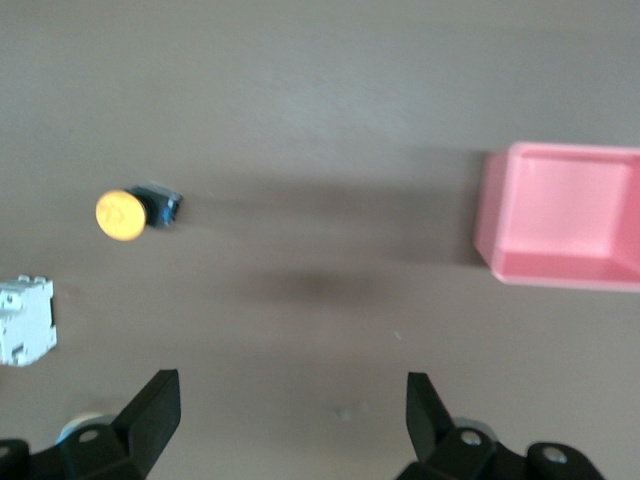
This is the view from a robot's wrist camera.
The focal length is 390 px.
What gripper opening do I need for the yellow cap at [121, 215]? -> 3.8 centimetres
